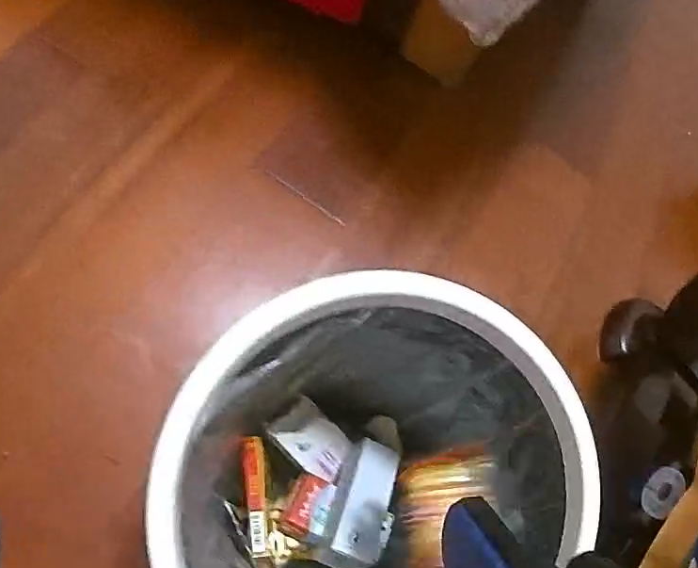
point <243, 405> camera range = 354 millimeters.
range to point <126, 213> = 579 millimeters.
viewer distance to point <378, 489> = 438 millimeters.
